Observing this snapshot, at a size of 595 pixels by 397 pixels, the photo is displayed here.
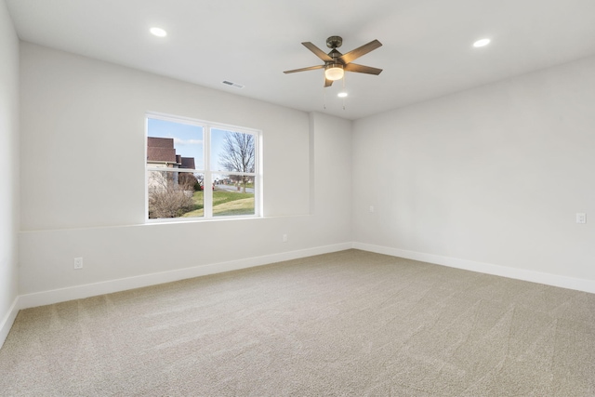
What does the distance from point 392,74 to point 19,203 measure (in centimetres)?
464

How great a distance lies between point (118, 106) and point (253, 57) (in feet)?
5.98

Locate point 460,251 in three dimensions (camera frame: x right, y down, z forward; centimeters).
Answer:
(263, 85, 446)

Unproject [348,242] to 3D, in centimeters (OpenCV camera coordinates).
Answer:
(111, 96, 609)

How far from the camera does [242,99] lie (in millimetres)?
4641

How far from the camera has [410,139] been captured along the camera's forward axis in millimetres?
5129

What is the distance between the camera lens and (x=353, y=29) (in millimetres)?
2746

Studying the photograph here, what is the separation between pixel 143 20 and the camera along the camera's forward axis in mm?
2637

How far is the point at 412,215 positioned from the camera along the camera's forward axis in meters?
5.11

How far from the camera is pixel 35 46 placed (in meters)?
3.02

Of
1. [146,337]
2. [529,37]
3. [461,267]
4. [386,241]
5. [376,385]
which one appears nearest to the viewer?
[376,385]

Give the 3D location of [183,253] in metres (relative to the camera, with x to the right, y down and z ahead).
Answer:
(-1.60, 0.77, 3.90)

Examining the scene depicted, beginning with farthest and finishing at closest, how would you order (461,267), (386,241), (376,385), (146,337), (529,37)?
1. (386,241)
2. (461,267)
3. (529,37)
4. (146,337)
5. (376,385)

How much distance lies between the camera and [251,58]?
3.35 m

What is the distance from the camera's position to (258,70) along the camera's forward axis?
3.67m

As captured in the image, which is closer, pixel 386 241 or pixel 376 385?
pixel 376 385

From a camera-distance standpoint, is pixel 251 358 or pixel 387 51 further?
pixel 387 51

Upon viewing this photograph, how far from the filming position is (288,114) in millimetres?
5254

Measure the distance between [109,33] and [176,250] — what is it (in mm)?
2619

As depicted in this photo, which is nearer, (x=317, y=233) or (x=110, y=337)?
(x=110, y=337)

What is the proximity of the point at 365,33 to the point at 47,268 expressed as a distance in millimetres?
4177

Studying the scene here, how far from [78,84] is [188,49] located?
4.51 feet

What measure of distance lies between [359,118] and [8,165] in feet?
17.9
